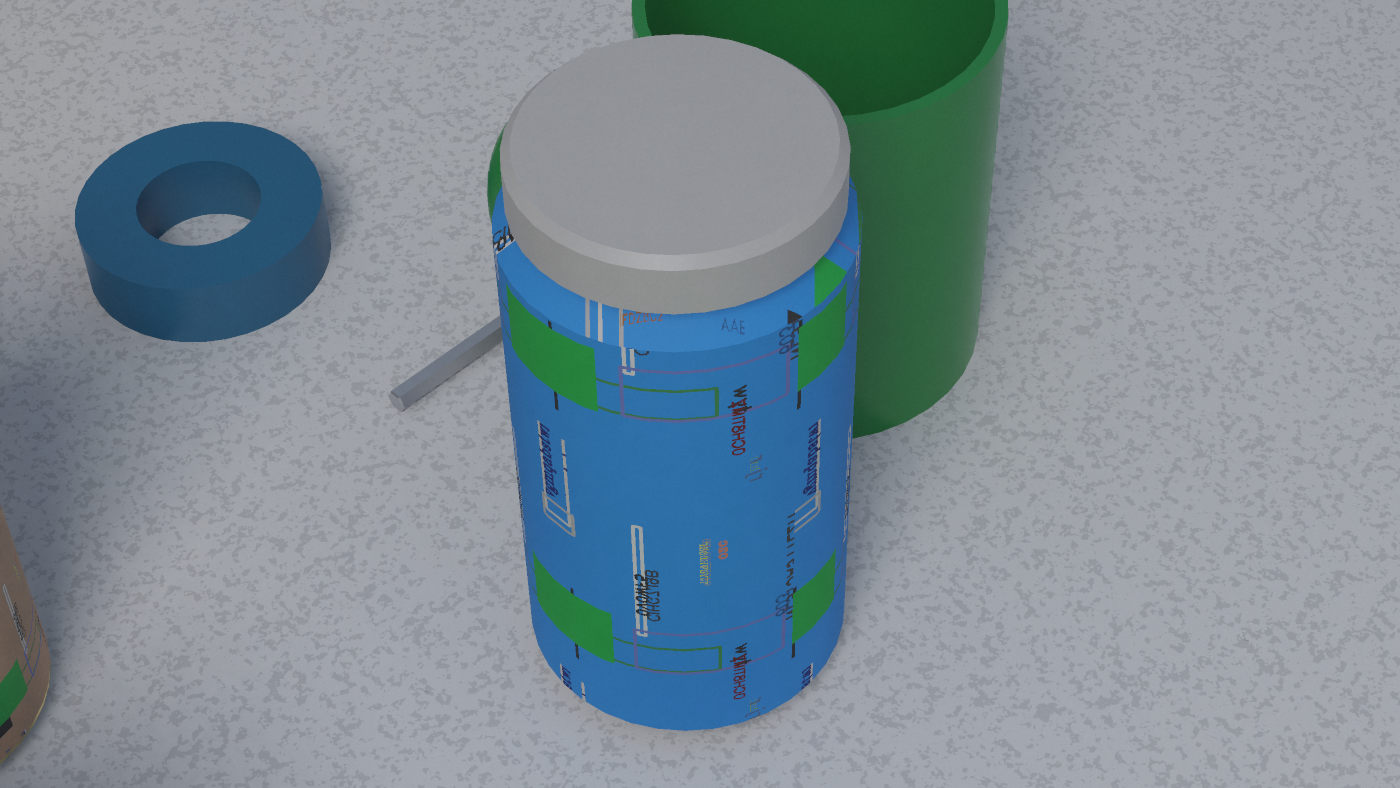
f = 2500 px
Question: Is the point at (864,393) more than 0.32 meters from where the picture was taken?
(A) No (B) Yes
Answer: B

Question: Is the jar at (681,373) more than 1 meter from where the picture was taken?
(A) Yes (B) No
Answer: B

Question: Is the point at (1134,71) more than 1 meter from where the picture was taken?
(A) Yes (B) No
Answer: B

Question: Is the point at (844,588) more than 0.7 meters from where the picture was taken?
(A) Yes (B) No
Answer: B

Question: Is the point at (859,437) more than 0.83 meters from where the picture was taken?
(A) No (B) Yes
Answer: A

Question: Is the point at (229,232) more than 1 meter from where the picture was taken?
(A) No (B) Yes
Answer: A

